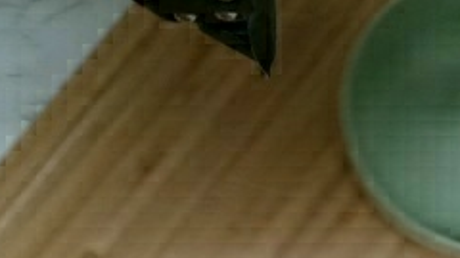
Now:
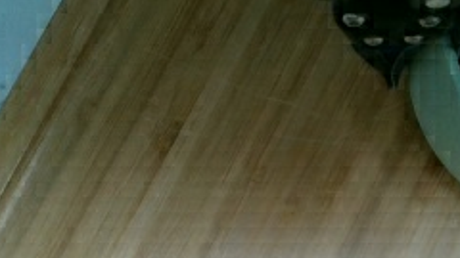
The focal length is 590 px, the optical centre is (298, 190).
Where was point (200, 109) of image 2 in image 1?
[179, 146]
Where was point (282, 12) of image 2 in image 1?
[253, 84]
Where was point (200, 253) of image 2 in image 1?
[157, 252]
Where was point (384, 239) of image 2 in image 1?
out of view
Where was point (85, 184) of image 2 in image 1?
[84, 186]
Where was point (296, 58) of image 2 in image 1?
[256, 120]
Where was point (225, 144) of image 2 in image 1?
[192, 175]
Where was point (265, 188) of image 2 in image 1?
[214, 213]
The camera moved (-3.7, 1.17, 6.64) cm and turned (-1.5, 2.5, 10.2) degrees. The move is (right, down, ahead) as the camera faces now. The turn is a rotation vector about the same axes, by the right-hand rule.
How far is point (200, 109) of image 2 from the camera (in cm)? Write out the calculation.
In image 1: (179, 146)
Lens distortion: small
Without the rotation = (179, 146) rotated by (1.5, -2.5, -10.2) degrees = (144, 154)
Shift in x = 144 − 200 = -56 px
Pixels from centre = 144 − 298 = -154 px
Depth = (focal length × move right − pixels from centre × move ahead) ÷ shift = (590 × (-3.7) − (-154) × 6.64) ÷ (-56) = (-2183 − (-1022.56)) ÷ (-56) = -1160.44 ÷ (-56) = 20.7 cm
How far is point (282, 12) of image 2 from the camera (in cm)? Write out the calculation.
In image 1: (253, 84)
Lens distortion: small
Without the rotation = (253, 84) rotated by (1.5, -2.5, -10.2) degrees = (207, 80)
Shift in x = 207 − 282 = -75 px
Pixels from centre = 207 − 298 = -91 px
Depth = (focal length × move right − pixels from centre × move ahead) ÷ shift = (590 × (-3.7) − (-91) × 6.64) ÷ (-75) = (-2183 − (-604.24)) ÷ (-75) = -1578.76 ÷ (-75) = 21.1 cm
